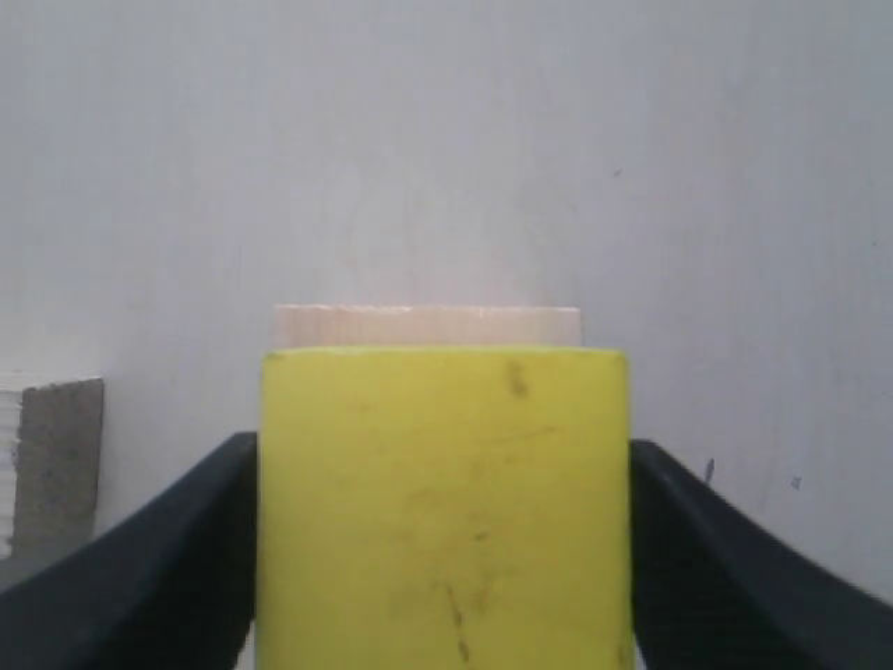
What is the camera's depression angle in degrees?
89 degrees.

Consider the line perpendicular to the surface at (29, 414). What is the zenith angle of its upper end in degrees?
87 degrees.

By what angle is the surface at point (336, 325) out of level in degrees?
16 degrees.

